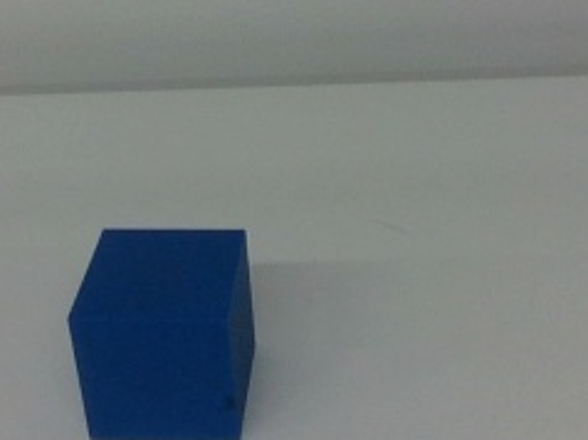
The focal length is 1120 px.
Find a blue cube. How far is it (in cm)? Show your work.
Pixel: (161, 312)
Opposite edges: (161, 231), (161, 438)
Apparent size = 438 - 231 = 207 px
Actual size ≈ 6.8 cm
Depth = focal length · actual size / apparent size = 1120 · 6.8 / 207 = 36.8 cm
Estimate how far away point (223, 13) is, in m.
0.647
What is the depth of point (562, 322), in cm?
41.3
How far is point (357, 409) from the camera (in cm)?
37.6
